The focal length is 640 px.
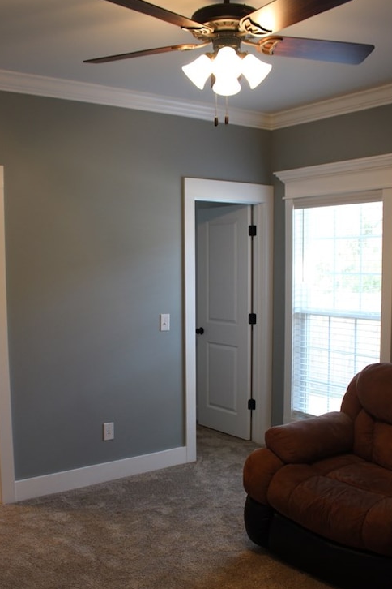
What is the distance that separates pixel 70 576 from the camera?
3091 mm

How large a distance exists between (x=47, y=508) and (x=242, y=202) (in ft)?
8.92

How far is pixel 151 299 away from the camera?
182 inches

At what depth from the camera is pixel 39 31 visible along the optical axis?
315cm

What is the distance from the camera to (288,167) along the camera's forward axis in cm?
510

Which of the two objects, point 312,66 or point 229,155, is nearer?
point 312,66

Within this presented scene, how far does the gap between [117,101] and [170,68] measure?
69 centimetres

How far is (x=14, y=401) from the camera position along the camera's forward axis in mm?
4015

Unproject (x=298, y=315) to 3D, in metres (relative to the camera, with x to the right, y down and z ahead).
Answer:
(0.82, 0.17, 5.08)

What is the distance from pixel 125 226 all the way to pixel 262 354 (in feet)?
5.37

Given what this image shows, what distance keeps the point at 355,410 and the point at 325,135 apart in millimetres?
2134

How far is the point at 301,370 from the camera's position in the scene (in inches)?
199

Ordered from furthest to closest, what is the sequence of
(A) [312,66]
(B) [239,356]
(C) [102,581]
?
1. (B) [239,356]
2. (A) [312,66]
3. (C) [102,581]

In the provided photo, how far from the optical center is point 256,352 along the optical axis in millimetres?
5300

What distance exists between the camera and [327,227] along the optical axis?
480 cm

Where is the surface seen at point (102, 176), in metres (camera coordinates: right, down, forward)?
(-0.63, -0.80, 4.34)

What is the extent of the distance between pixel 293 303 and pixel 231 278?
0.63m

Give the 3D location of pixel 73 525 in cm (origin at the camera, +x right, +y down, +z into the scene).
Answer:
(-72, 136, 369)

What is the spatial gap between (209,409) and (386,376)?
2.42 metres

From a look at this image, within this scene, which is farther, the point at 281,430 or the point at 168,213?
the point at 168,213

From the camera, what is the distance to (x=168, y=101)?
4.56 metres

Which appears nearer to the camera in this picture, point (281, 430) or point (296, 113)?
point (281, 430)

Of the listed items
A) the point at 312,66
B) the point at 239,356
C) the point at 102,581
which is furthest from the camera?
the point at 239,356
